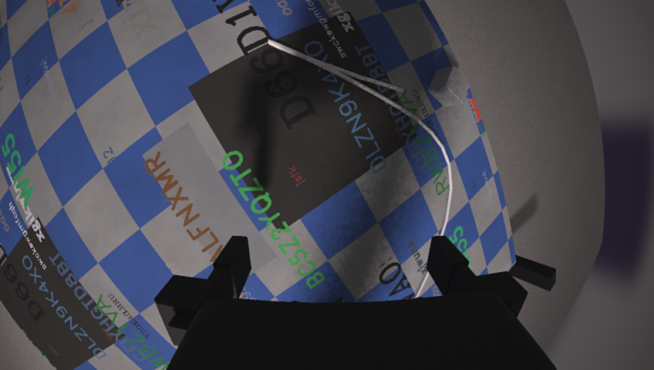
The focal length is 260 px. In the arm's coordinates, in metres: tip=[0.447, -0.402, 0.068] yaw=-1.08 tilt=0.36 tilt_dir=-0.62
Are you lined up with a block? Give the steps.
Block: pixel (449, 86)
Spot straight below the gripper: (312, 229)
Error right in the picture ≈ 0.103 m
Error up in the picture ≈ 0.110 m
Picture right, in the arm's axes = (cos(yaw), sin(yaw)) = (cos(-1.08), sin(-1.08)) = (0.471, -0.882)
Picture up, in the arm's axes = (-sin(yaw), cos(yaw)) = (0.882, 0.471)
Move = error right × picture right + error up × picture up = 0.103 × (0.471, -0.882) + 0.110 × (0.882, 0.471) = (0.146, -0.039) m
Goal = tip + move = (0.447, -0.402) + (0.146, -0.039) = (0.593, -0.441) m
Length of the move = √(0.146² + (-0.039)²) = 0.151 m
Lined up (within 0.02 m)? 0.151 ≥ 0.02, so no
